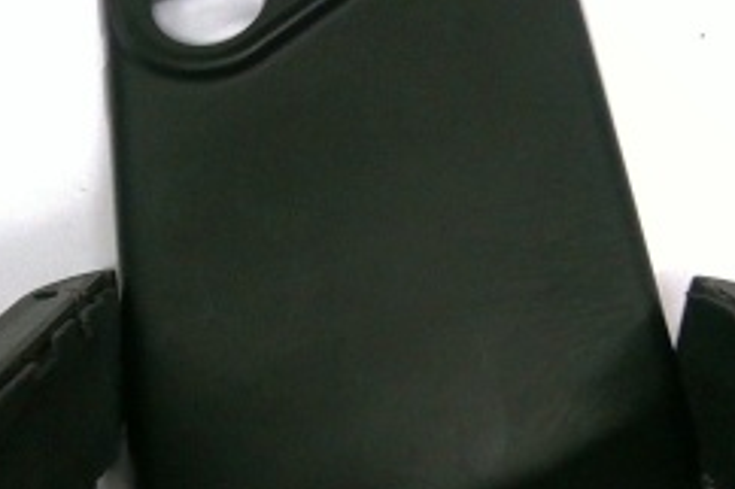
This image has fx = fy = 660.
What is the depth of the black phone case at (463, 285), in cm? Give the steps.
Physical size ~ 7.1 cm
Opposite edges: (125, 305), (652, 274)
Apparent size = sqrt((652 - 125)**2 + (305 - 274)**2) = 528 px
Depth = focal length * physical size / apparent size = 660 * 7.1 / 528 = 8.9 cm
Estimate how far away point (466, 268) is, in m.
0.088
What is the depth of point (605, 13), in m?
0.114
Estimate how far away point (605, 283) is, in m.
0.087
